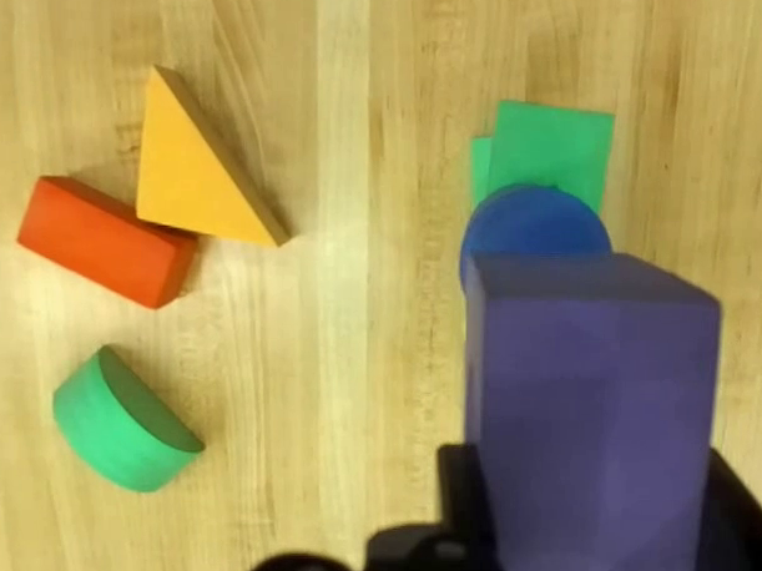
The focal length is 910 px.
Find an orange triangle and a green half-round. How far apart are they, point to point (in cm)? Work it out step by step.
Orange triangle: at (190, 173), depth: about 44.6 cm
Green half-round: at (121, 424), depth: about 47.7 cm
Offset across the image: about 13.0 cm
Depth offset = 47.7 - 44.6 = 3.1 cm
Total distance = sqrt(offset across the image^2 + depth offset^2) = sqrt(13.0^2 + 3.1^2) = 13.4 cm
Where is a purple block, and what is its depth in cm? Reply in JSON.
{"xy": [601, 387], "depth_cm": 15.5}
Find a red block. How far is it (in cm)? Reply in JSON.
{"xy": [106, 242], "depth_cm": 45.3}
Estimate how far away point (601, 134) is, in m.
0.29
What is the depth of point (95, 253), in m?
0.45
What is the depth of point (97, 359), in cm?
48.9
